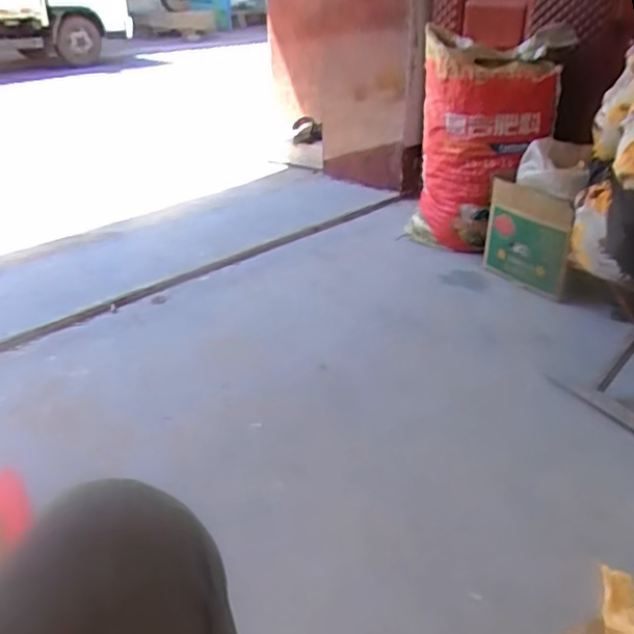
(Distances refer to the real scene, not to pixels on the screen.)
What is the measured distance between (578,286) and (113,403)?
118.1 centimetres

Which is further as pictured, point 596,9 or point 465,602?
point 596,9

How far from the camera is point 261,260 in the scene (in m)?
1.949

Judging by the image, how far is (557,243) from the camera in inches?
63.89

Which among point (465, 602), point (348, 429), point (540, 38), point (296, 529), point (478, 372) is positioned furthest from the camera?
point (540, 38)

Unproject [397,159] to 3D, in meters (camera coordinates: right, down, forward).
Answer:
(0.302, -0.589, 2.362)

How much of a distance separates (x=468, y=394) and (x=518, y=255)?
0.655m

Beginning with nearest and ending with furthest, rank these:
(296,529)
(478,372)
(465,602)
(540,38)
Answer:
(465,602), (296,529), (478,372), (540,38)

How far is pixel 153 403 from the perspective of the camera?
4.158 feet

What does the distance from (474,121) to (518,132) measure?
130 mm

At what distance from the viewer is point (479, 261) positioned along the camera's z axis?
1886 mm

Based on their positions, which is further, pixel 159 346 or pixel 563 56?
pixel 563 56

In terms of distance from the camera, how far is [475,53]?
175.4 cm

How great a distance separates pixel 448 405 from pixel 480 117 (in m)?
0.899

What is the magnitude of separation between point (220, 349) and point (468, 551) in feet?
2.518

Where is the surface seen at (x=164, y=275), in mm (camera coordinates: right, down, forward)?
(-439, -118, 1821)

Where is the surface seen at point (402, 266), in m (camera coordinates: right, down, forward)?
(0.253, -0.149, 1.864)

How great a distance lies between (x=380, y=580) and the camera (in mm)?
907

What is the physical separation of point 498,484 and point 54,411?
863mm

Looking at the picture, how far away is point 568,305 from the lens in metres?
1.619

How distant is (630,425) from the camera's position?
1173 millimetres

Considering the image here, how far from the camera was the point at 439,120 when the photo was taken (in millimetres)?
1776
